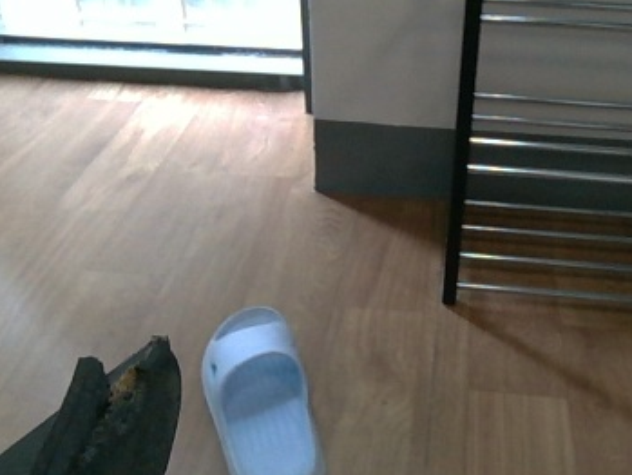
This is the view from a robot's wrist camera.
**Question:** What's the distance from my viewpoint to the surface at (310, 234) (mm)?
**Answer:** Roughly 1057 millimetres.

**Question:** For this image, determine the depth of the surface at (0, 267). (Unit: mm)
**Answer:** That's 1046 millimetres.

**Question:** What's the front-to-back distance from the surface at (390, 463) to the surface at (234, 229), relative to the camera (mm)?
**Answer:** About 356 millimetres.

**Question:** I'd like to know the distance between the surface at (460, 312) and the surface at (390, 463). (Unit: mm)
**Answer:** Around 235 millimetres, point to point.

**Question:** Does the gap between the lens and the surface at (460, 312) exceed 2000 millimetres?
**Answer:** Nope.

